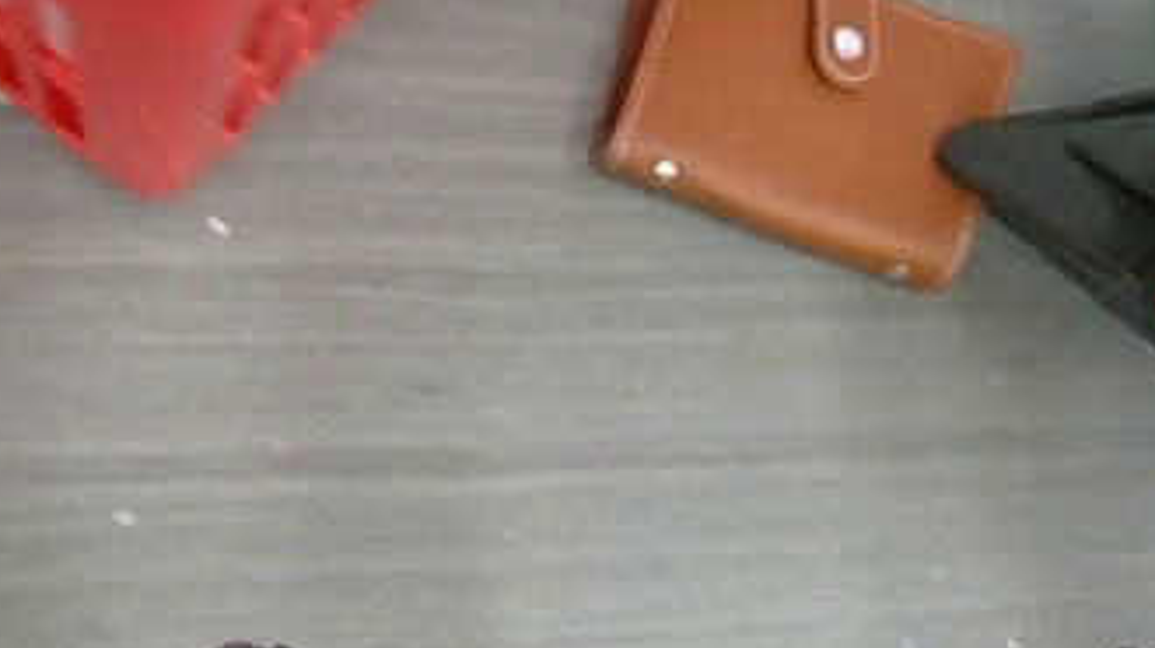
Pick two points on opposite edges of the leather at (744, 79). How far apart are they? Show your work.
True size ≈ 9.1 cm
Edge pixels: (621, 34), (933, 149)
Apparent size = √((933 − 621)² + (149 − 34)²) = 333 px
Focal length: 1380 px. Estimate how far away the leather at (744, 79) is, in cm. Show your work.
Distance = focal length × true size / apparent size = 1380 × 9.1 / 333 = 37.7 cm
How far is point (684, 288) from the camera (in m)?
0.369
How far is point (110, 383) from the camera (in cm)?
31.1
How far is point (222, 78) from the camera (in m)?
0.242
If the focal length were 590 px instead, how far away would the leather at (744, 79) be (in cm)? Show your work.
Distance = focal length × true size / apparent size = 590 × 9.1 / 333 = 16.1 cm
